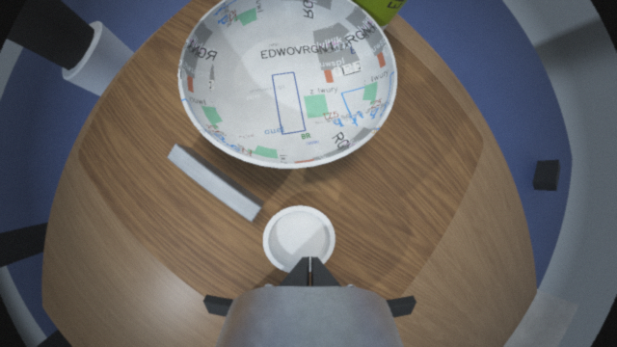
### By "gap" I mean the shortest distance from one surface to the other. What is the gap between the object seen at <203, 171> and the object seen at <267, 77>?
Roughly 1.9 centimeters.

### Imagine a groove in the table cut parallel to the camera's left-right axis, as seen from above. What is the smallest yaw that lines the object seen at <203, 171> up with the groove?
Roughly 35°.

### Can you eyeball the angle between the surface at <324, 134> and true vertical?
Roughly 53°.

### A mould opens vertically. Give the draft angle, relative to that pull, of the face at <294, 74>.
Roughly 90°.

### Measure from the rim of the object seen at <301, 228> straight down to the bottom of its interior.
Roughly 0.9 centimeters.

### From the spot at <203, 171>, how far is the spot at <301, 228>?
Roughly 9.0 centimeters.

